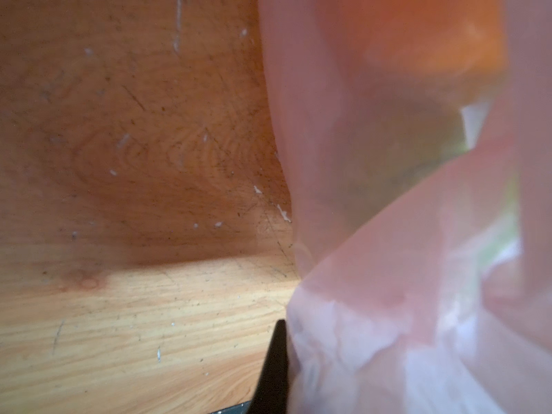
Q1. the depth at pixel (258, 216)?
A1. Its depth is about 11.5 centimeters.

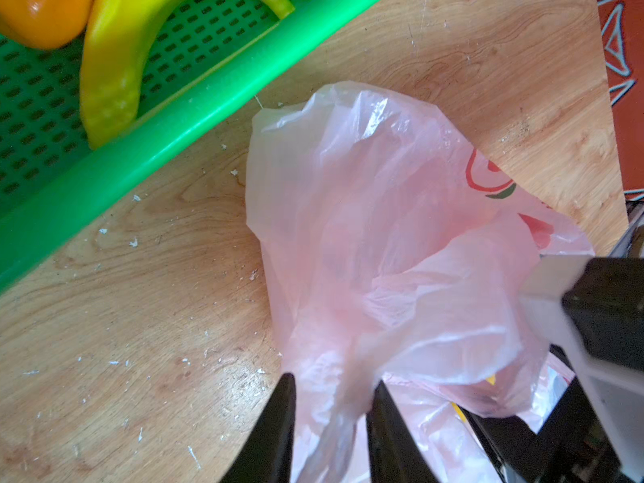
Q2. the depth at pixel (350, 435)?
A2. Its depth is about 8.5 centimeters.

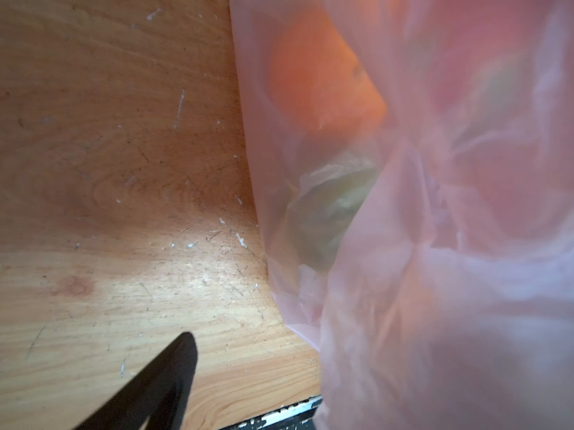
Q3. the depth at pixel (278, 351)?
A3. Its depth is about 20.3 centimeters.

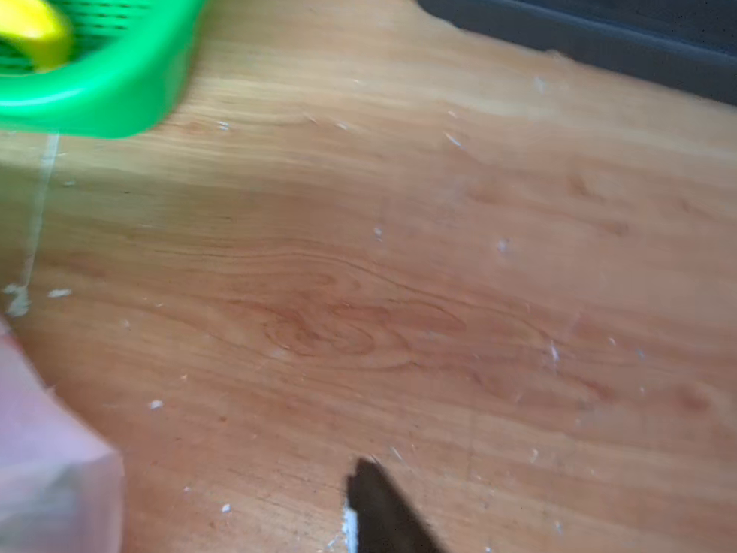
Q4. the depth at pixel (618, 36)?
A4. Its depth is about 22.8 centimeters.

